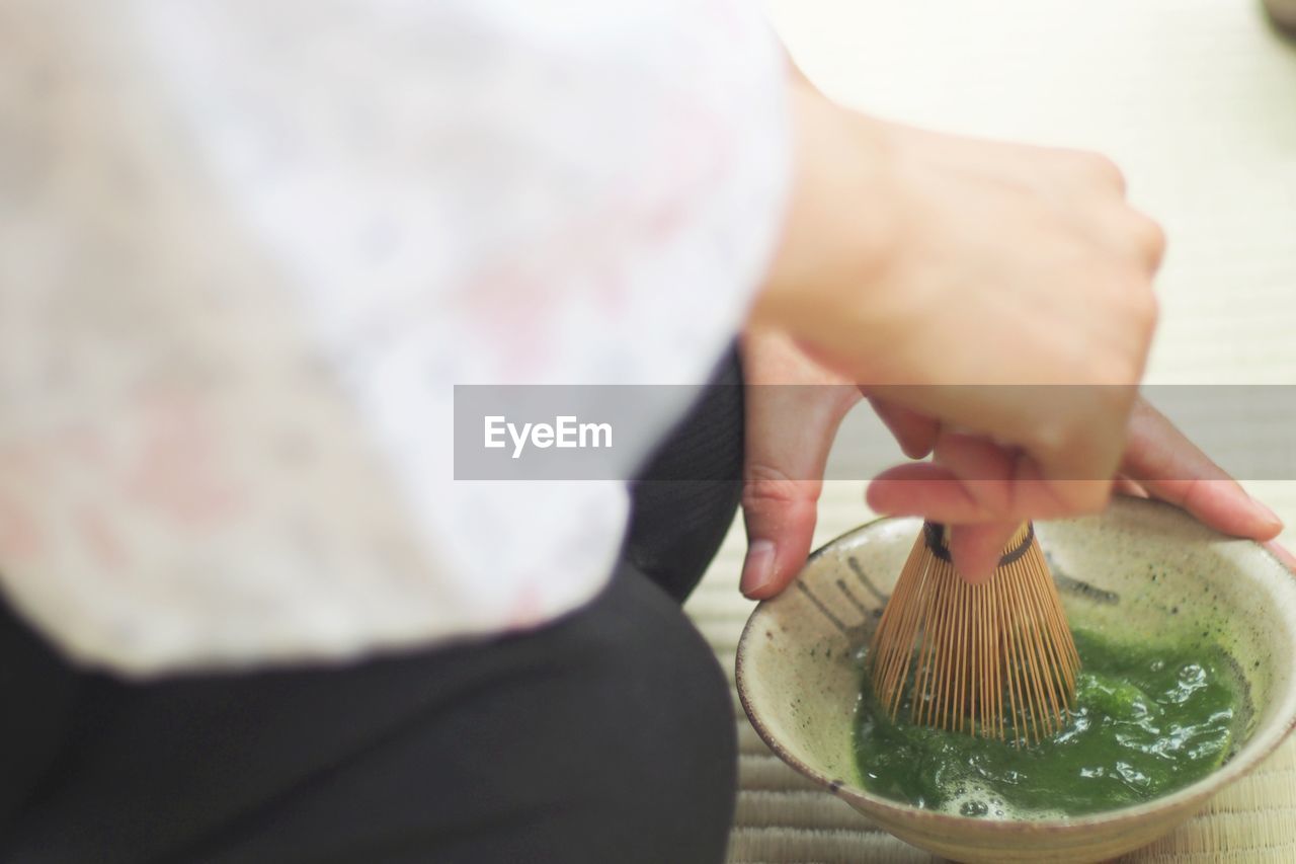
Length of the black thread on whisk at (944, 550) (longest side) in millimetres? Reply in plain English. Around 27 millimeters long.
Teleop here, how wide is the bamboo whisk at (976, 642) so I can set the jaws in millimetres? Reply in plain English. 56 millimeters wide.
